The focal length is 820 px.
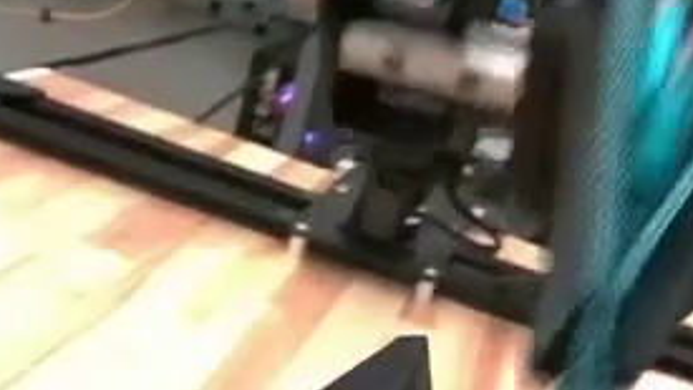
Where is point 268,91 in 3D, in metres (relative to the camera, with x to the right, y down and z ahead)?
(-0.232, -0.328, 2.735)

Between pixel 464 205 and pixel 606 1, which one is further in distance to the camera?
pixel 464 205

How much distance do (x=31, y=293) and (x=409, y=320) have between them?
9.80 inches

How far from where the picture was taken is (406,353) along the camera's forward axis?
98mm

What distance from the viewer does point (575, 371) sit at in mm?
126

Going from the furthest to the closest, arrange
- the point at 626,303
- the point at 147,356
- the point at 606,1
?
1. the point at 147,356
2. the point at 606,1
3. the point at 626,303

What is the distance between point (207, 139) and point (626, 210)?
0.728 meters

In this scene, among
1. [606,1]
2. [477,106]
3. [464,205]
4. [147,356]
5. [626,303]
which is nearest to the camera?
[626,303]

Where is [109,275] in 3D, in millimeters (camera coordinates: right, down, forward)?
(-151, 54, 578)

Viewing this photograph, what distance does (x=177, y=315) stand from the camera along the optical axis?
552mm

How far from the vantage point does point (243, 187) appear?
731mm

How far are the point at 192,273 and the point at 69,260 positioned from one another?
0.078m

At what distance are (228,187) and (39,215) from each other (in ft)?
0.493

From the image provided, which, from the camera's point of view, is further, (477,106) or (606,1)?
(477,106)

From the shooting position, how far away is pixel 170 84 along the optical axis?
3664 mm

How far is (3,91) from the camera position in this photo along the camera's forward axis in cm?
77.8

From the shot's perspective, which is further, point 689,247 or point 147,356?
point 147,356

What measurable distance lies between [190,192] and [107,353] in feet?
0.749

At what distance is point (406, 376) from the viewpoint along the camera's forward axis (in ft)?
0.293

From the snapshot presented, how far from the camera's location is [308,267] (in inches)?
25.92

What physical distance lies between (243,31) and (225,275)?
4428 mm

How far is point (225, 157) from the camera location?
81.0 cm

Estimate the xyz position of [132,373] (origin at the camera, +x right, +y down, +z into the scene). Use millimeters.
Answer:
(-116, 100, 485)
